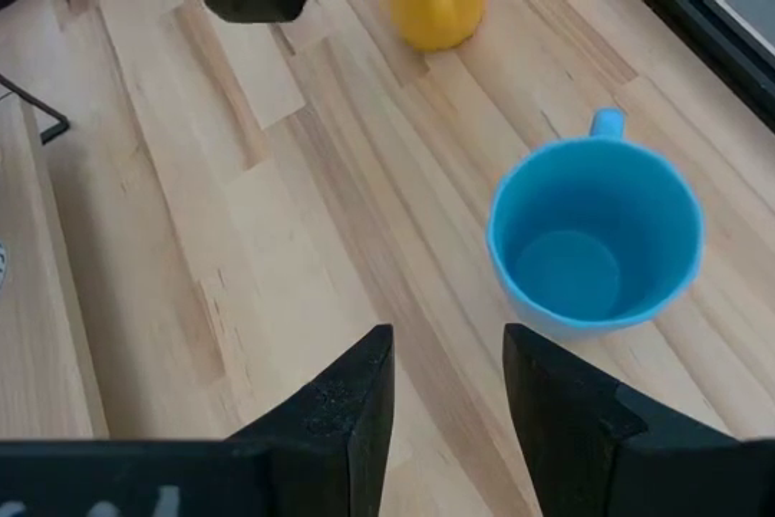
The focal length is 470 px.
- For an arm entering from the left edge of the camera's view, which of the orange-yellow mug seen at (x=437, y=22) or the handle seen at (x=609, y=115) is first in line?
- The orange-yellow mug.
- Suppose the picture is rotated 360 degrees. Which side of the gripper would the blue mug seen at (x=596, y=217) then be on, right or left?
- Right.
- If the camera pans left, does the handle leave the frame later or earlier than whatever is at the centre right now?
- Earlier.
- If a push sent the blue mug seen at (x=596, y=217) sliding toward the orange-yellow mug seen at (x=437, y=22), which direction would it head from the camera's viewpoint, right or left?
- Left.
